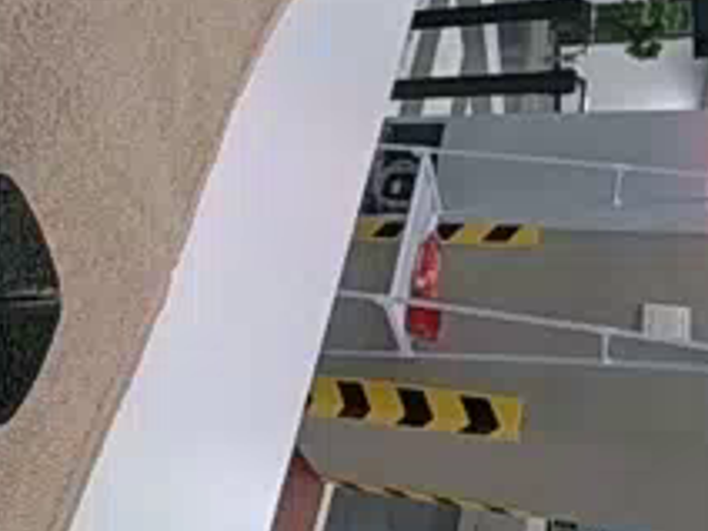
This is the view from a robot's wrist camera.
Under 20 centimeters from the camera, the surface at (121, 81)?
nope

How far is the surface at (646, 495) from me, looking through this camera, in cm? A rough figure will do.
222 centimeters

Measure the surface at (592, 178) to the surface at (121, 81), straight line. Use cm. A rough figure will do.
230 centimeters

